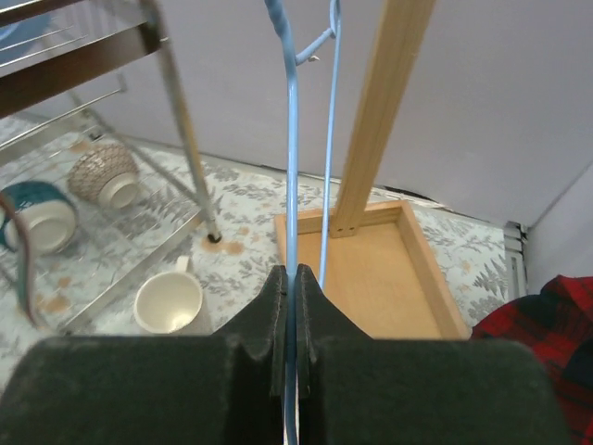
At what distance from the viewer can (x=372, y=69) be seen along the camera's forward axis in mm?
380

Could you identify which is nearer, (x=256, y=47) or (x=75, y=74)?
(x=75, y=74)

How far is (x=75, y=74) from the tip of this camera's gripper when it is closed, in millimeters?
287

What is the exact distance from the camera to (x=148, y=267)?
0.58m

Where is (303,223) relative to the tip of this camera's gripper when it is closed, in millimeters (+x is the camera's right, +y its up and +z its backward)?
(13, 24, -468)

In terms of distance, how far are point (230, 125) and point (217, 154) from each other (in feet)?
0.30

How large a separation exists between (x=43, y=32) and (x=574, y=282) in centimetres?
58.3

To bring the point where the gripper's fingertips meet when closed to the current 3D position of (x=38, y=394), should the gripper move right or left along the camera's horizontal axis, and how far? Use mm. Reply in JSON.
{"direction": "left", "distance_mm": 21}

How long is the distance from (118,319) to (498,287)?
608 mm

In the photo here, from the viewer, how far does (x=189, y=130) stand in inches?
17.05

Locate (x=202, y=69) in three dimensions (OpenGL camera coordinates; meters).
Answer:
(-0.166, 0.278, -0.638)

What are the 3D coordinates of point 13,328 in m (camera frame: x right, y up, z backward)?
(-0.414, -0.149, -0.526)

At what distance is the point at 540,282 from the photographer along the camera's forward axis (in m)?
0.61

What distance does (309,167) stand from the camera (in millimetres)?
746

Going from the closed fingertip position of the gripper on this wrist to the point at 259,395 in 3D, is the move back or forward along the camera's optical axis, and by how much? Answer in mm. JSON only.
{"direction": "back", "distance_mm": 97}

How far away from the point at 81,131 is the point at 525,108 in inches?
33.02

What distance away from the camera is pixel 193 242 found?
2.066 ft

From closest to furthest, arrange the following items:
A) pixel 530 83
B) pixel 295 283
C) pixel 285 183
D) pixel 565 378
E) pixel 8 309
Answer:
pixel 295 283, pixel 565 378, pixel 530 83, pixel 8 309, pixel 285 183

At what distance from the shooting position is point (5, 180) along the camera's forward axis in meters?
0.69

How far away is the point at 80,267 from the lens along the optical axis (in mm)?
590

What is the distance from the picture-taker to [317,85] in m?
0.61

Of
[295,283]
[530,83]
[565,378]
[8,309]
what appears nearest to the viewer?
[295,283]

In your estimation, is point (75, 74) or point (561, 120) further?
point (561, 120)

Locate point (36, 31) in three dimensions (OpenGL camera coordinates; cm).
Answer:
(-27.1, 20.3, -37.6)

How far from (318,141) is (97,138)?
0.47 metres

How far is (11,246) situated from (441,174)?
0.70 metres

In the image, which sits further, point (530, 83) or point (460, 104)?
point (460, 104)
